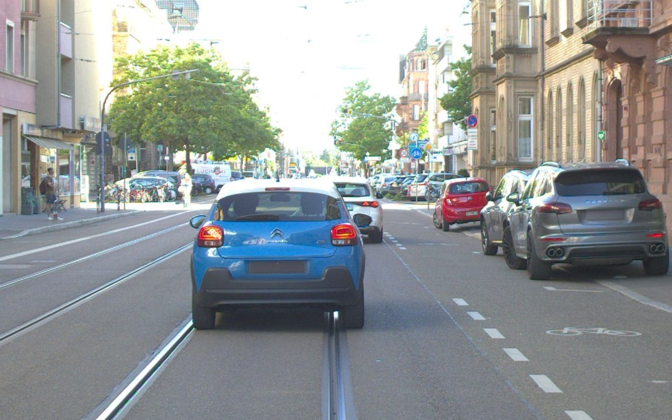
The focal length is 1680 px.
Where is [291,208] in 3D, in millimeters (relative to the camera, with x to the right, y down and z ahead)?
(-417, -16, 15914)

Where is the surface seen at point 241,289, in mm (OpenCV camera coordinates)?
(-880, 732, 15604)

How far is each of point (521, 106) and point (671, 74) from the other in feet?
63.8

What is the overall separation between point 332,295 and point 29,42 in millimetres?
45692

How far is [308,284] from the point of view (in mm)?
15651

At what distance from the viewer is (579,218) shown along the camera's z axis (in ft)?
77.7

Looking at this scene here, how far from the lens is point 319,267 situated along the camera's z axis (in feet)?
51.2

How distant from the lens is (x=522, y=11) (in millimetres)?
53839

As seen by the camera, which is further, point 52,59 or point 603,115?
point 52,59

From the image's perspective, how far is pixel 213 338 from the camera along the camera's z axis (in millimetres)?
15774

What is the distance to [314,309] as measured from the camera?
16.3 m

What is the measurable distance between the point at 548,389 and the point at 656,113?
25.2 metres

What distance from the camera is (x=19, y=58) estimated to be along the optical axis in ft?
188

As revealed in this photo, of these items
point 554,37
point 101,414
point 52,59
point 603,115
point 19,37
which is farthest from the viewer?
point 52,59

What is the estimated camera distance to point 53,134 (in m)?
63.8

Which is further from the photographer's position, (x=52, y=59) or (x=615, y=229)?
(x=52, y=59)

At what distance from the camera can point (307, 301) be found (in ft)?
51.2

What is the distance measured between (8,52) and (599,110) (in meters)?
21.2

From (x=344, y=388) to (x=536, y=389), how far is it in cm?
139

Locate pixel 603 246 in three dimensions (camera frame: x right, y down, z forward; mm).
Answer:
(3746, 502, 23532)

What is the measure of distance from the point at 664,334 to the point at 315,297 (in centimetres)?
348

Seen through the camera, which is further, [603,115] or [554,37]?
[554,37]

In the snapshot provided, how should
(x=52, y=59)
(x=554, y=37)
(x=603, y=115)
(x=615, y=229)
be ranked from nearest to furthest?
(x=615, y=229), (x=603, y=115), (x=554, y=37), (x=52, y=59)
